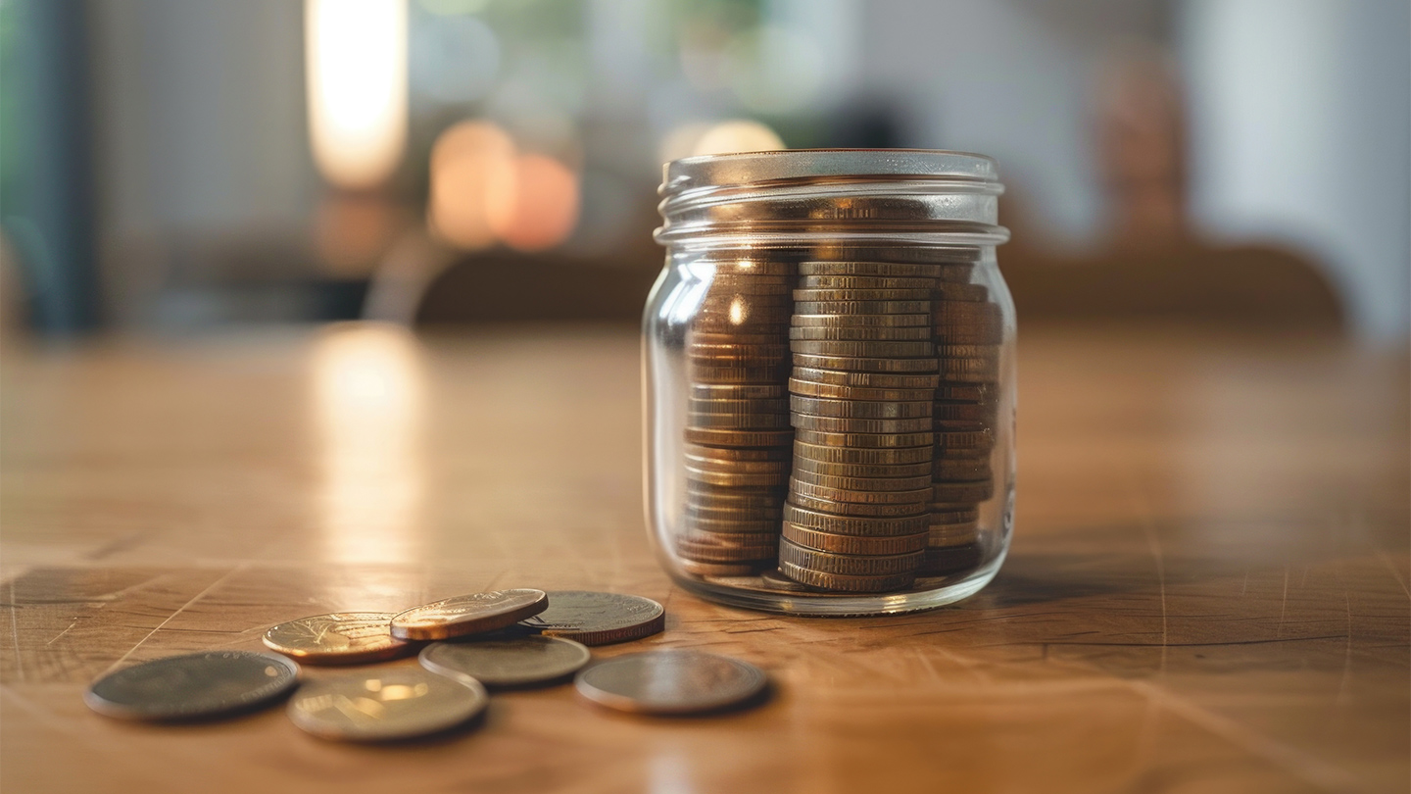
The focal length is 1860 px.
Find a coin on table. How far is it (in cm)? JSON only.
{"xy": [194, 685], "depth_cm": 24.4}
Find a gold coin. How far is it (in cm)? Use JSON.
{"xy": [385, 704], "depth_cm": 23.6}
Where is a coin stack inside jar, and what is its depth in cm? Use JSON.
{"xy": [861, 424], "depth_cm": 27.8}
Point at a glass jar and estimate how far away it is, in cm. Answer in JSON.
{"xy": [829, 378], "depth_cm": 28.0}
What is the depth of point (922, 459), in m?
0.284
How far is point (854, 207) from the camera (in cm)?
28.3
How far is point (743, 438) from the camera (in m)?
0.290
